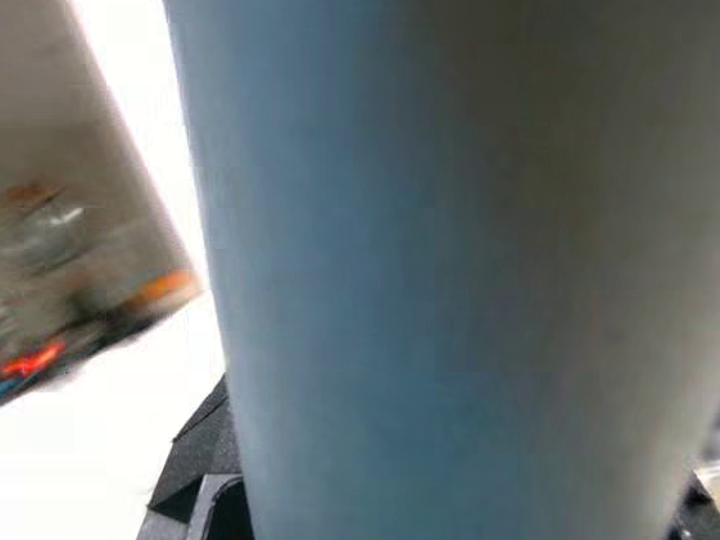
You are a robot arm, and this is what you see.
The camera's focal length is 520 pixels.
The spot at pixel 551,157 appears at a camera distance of 4 cm.
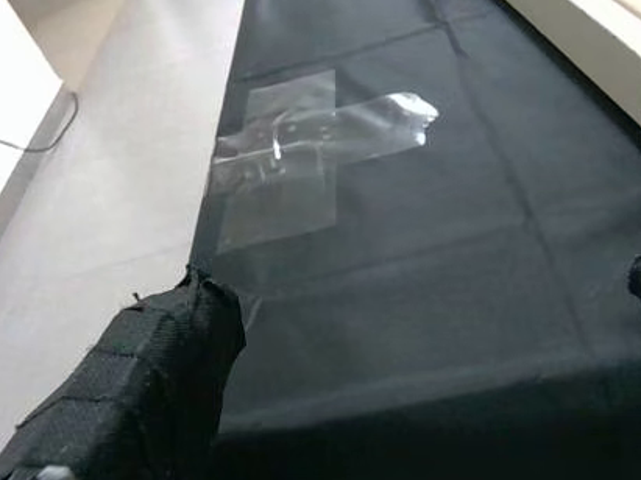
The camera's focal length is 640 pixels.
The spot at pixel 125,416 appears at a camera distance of 7 cm.
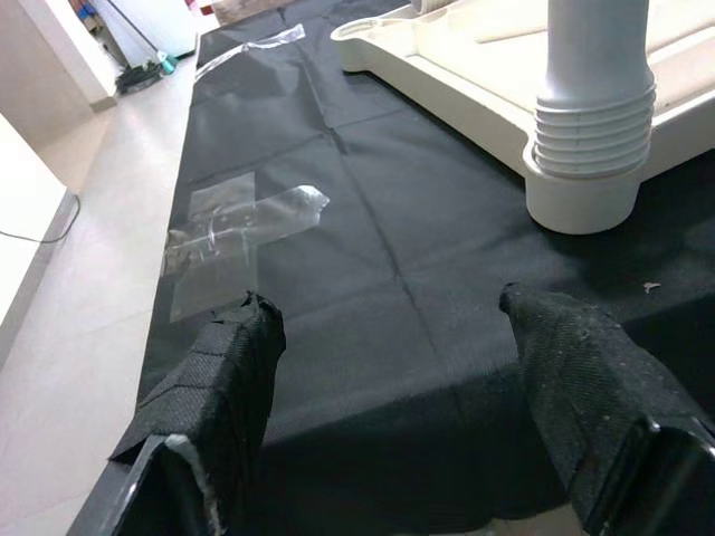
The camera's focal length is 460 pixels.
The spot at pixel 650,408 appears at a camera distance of 6 cm.
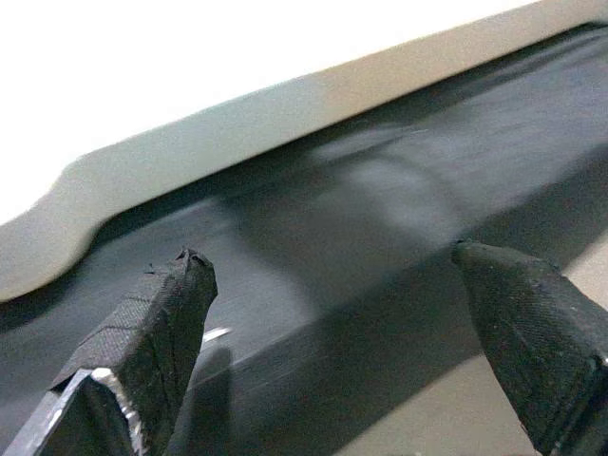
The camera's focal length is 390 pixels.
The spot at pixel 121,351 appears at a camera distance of 6 cm.
